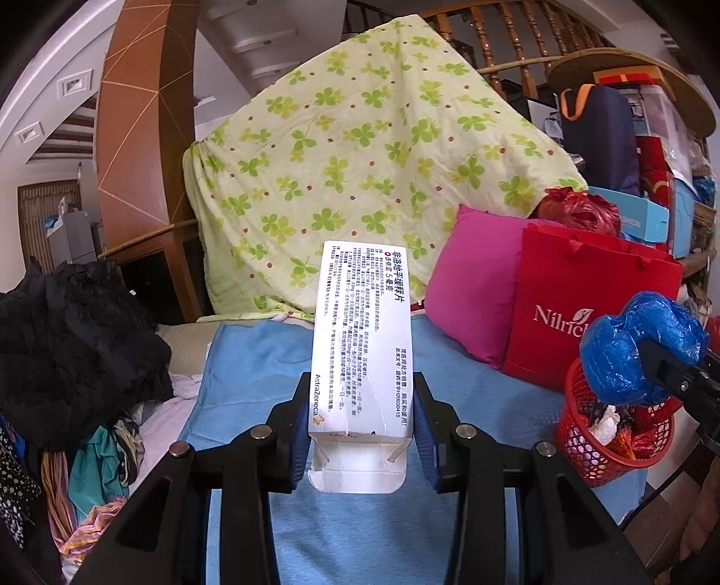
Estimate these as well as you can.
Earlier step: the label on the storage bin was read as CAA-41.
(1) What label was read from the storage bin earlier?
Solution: The storage bin's label was read as CAA-41.
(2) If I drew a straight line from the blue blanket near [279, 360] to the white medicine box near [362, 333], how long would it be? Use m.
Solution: 0.662
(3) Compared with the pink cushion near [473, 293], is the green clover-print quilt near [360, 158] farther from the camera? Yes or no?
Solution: Yes
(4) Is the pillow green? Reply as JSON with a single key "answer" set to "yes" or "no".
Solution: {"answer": "no"}
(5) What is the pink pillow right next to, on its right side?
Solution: A red shopping bag
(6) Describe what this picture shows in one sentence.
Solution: A gripper holds a white printed box over a blue cloth in a cluttered room with clothes, a pillow, bags and a patterned cover around it.
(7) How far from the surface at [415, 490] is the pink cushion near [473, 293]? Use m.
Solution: 0.455
